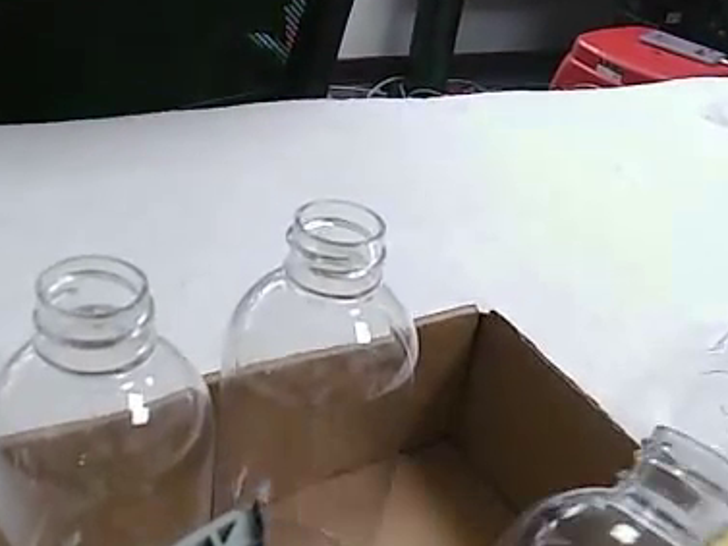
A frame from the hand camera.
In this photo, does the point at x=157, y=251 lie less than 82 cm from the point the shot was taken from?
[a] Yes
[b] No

[a] Yes

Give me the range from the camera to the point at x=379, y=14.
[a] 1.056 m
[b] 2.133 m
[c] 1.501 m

[b] 2.133 m

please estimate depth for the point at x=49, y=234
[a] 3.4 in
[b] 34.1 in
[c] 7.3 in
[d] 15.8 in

[d] 15.8 in

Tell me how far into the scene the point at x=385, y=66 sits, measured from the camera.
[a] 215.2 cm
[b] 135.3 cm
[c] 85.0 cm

[a] 215.2 cm

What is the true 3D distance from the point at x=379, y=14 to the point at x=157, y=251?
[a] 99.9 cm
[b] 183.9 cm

[b] 183.9 cm

